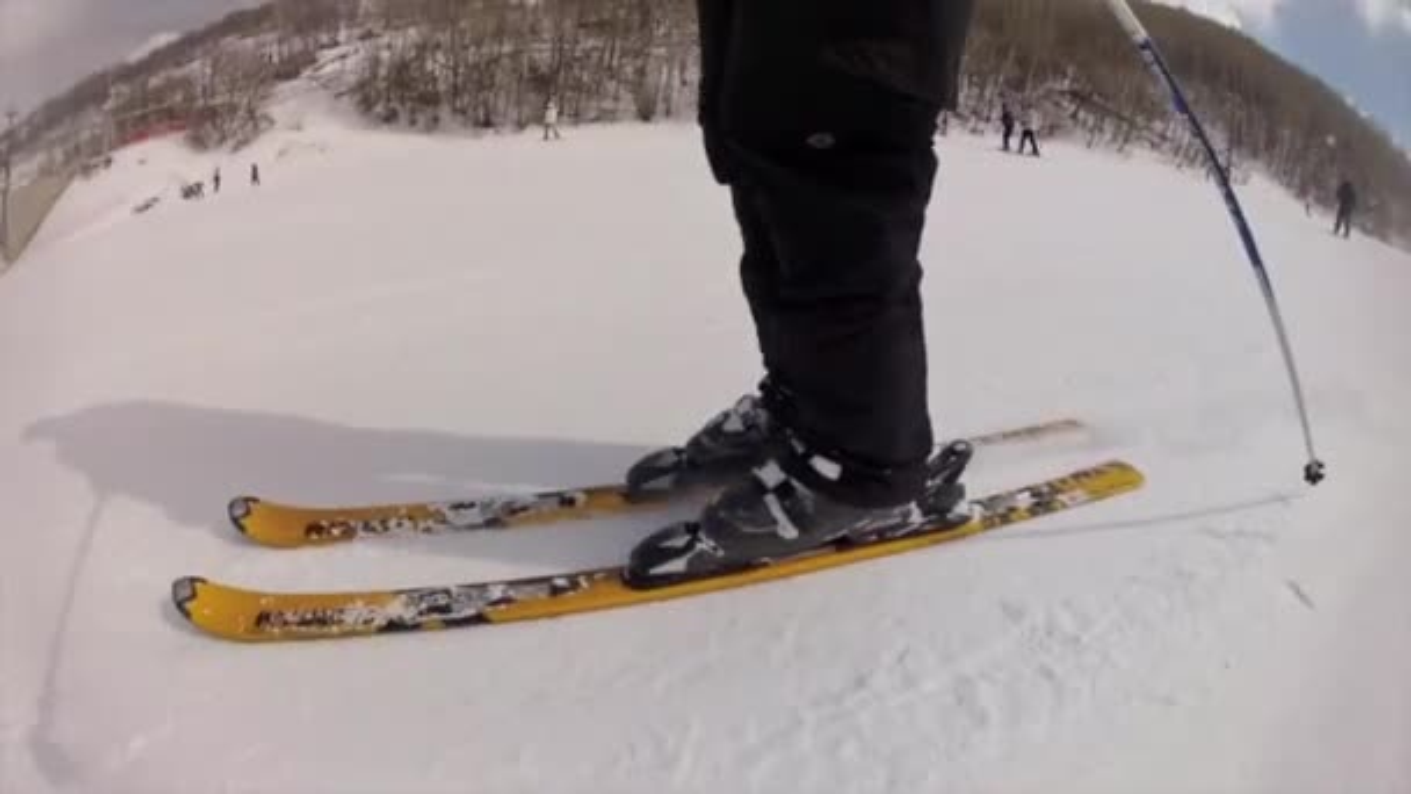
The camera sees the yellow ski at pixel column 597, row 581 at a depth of 108 in.
